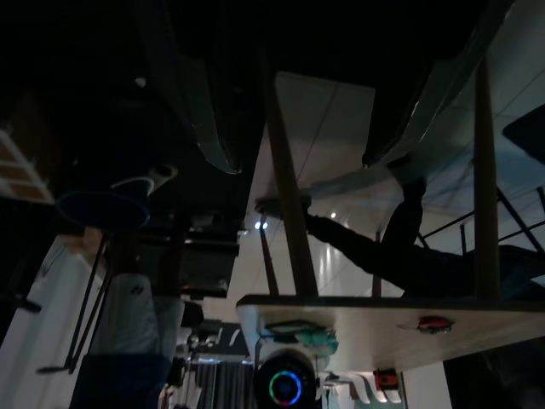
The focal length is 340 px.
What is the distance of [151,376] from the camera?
1.104 metres

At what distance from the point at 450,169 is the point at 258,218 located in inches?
33.07

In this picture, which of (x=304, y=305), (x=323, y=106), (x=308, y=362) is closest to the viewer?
(x=304, y=305)

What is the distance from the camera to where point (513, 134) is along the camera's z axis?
1.121 metres

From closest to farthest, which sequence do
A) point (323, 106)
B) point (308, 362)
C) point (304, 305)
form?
point (304, 305) < point (308, 362) < point (323, 106)

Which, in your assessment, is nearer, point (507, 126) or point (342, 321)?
point (342, 321)

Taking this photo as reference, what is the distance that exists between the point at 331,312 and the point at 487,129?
584 millimetres

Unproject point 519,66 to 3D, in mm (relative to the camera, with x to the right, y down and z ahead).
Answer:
(671, -397, 915)

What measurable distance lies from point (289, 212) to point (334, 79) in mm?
490

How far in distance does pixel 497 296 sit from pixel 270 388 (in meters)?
0.500

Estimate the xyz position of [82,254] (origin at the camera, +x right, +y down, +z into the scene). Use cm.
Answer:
(-85.6, 18.6, 152.7)

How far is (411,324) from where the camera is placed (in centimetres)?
65.1

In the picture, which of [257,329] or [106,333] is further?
[106,333]

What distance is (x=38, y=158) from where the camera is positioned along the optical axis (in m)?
0.945

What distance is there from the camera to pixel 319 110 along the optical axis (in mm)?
1059

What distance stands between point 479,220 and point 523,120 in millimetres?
581

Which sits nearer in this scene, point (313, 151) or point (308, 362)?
point (308, 362)

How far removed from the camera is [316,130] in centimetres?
113.8

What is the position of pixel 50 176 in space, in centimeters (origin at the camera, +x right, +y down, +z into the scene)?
(-66.4, -10.9, 101.4)

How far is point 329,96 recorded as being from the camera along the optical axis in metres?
1.012

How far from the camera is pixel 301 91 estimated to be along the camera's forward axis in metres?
0.998

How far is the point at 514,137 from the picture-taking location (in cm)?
113.6

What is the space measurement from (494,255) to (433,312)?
0.747 feet
